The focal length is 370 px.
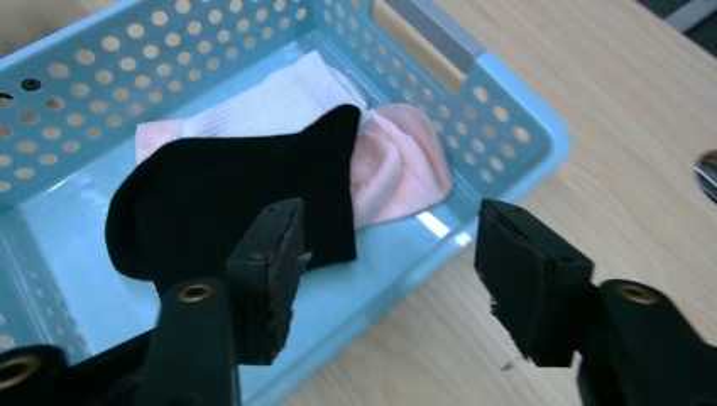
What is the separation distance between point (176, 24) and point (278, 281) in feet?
0.69

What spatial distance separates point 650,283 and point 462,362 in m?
0.13

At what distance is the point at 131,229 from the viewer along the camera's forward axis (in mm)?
205

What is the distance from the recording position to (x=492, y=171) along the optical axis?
218mm

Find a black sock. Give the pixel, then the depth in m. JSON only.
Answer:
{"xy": [229, 203], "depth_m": 0.208}

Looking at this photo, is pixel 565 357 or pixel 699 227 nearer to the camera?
pixel 565 357

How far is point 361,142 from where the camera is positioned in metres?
0.24

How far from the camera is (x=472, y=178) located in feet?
0.78

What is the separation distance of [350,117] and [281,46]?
0.377ft

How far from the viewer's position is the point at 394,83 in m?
0.25

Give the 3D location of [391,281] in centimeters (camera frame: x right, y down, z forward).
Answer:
(2.1, 4.9, 22.6)

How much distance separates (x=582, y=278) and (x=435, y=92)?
6.85 inches

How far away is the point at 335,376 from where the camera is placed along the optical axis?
210 mm

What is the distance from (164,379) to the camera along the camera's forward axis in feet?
0.16

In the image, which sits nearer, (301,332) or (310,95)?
(301,332)

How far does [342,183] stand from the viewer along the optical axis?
0.21 meters

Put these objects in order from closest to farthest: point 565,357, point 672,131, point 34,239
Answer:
point 565,357, point 34,239, point 672,131

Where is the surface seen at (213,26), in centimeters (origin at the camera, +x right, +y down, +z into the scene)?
(-9.2, -11.3, 23.5)
